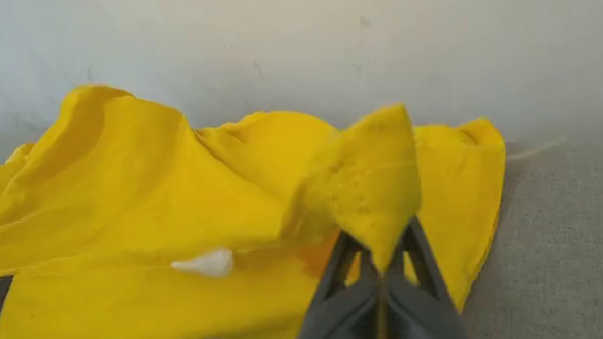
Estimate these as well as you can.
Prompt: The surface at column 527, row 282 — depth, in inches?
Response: 9.8

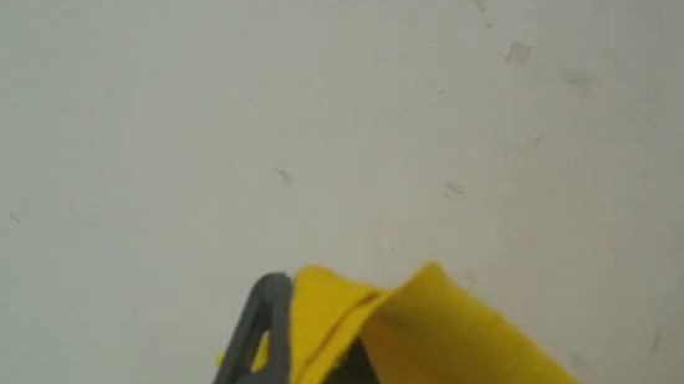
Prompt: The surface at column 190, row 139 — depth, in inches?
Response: 17.4

